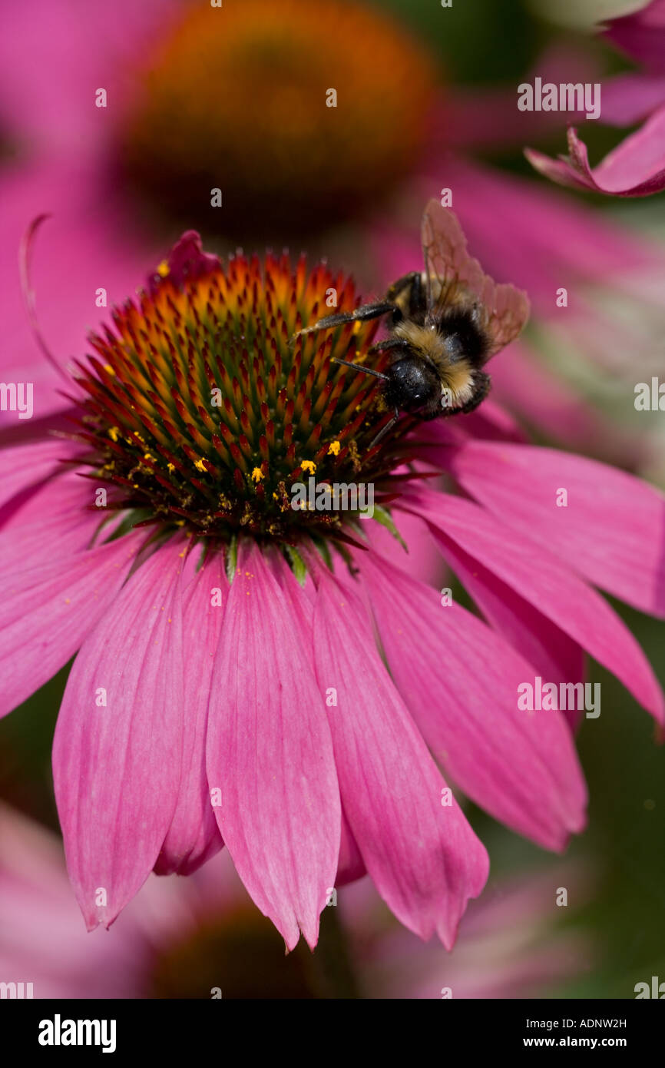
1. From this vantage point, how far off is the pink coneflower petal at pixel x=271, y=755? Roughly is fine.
About 0.16 metres.
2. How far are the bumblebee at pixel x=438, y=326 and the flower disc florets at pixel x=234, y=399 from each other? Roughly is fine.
Looks like 0.02 metres.
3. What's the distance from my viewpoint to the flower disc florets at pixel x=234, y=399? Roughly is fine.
0.18 metres.
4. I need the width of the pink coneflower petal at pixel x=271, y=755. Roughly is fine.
My estimate is 0.01 metres.
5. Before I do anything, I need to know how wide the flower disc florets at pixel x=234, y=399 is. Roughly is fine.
I'd estimate 0.03 metres.
